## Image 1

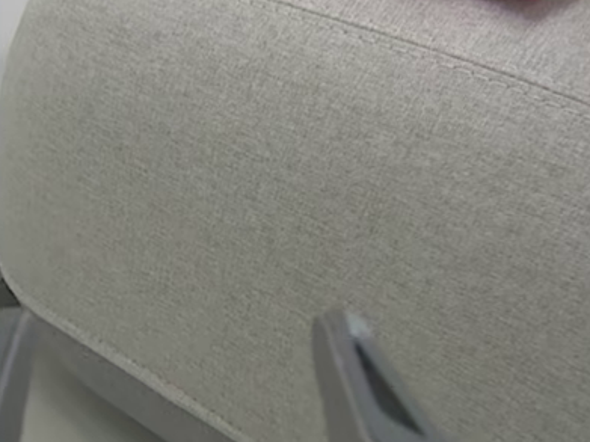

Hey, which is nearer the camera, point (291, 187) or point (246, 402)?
point (291, 187)
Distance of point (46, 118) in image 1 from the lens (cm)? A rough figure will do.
roughly 38 centimeters
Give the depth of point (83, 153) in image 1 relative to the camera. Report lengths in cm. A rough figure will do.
roughly 37 centimeters
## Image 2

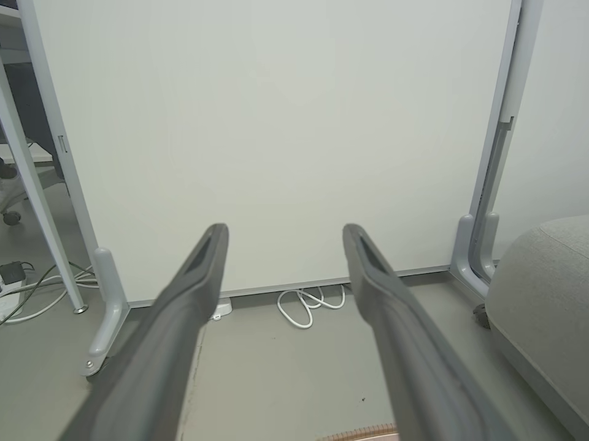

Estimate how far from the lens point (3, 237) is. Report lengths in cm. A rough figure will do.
roughly 134 centimeters
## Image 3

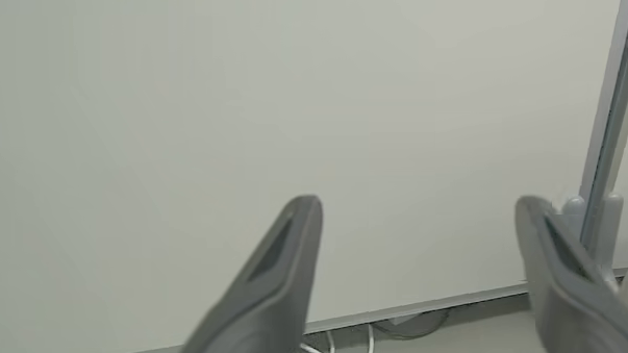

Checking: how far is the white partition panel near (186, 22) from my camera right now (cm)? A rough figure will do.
roughly 59 centimeters
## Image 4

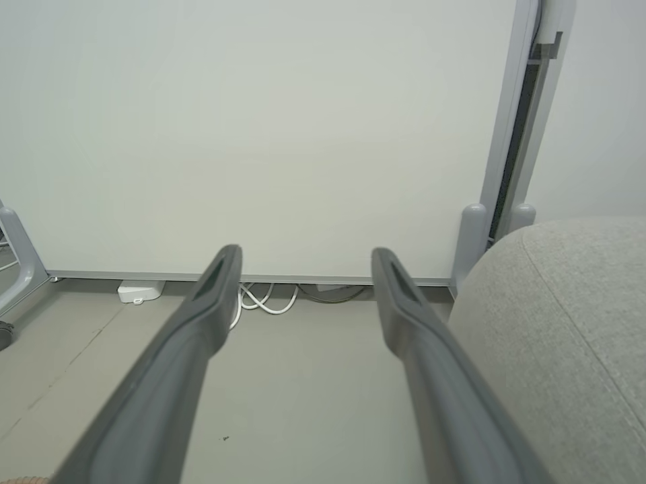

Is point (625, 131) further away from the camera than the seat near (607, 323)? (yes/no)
yes
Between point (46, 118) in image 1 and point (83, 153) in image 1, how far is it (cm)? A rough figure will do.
roughly 3 centimeters
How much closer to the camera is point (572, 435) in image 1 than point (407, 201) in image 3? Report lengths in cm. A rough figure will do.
43 centimeters
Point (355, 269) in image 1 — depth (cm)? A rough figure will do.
roughly 31 centimeters
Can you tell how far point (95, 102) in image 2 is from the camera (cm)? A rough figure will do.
roughly 58 centimeters
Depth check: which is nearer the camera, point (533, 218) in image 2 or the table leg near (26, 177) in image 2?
the table leg near (26, 177) in image 2
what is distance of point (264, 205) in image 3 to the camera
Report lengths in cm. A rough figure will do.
roughly 69 centimeters
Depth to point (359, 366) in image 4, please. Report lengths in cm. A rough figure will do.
roughly 59 centimeters
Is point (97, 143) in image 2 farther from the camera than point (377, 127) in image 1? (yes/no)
yes
